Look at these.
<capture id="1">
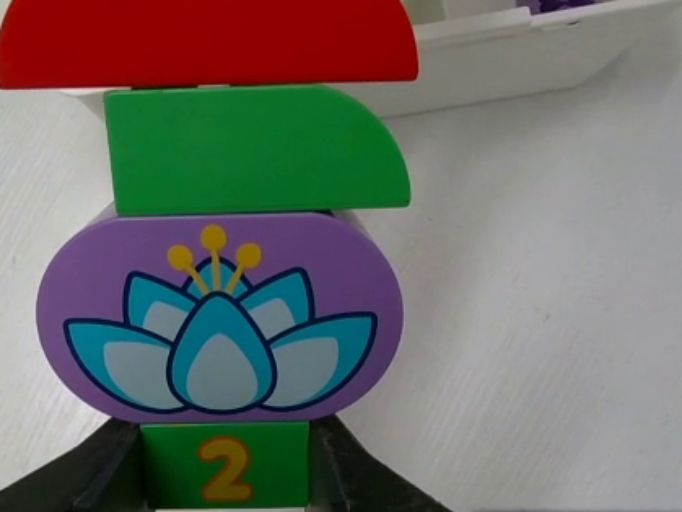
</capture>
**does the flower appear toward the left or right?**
left

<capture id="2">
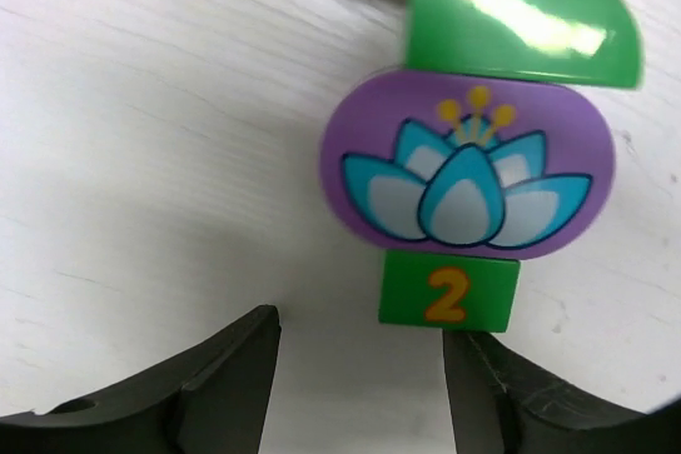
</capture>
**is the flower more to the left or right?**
right

